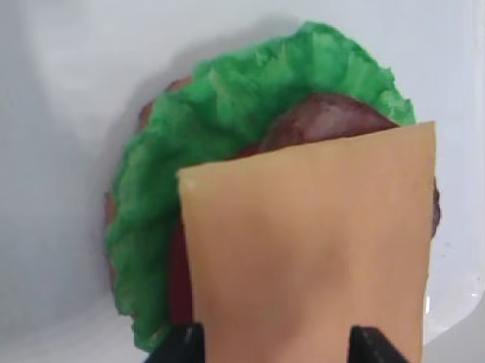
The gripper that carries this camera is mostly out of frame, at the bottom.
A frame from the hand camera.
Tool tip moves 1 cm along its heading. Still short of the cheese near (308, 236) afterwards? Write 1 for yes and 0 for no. 1
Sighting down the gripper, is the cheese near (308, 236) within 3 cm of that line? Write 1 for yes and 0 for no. 1
